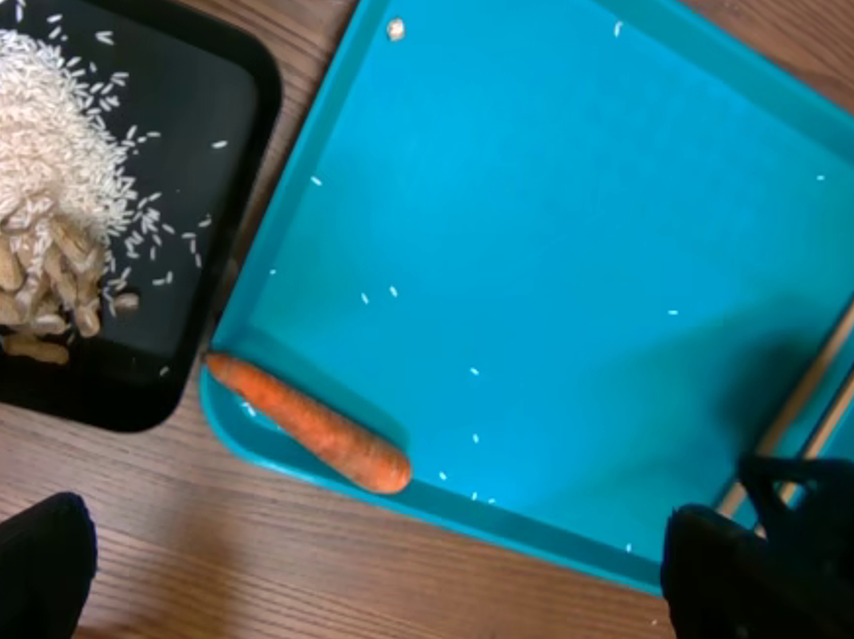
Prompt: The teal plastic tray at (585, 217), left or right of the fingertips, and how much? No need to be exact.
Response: I'd say 11 cm right.

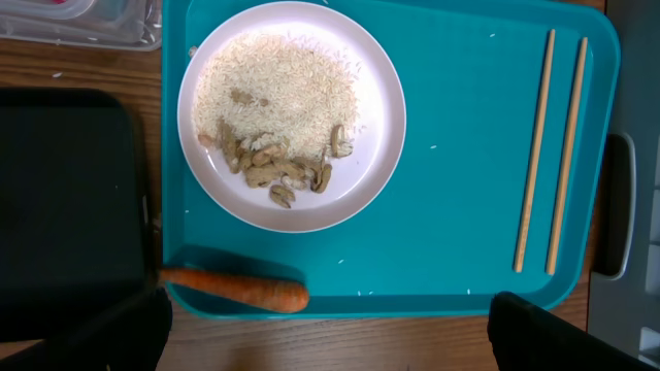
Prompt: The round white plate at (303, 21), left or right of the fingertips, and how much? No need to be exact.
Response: I'd say 2 cm left.

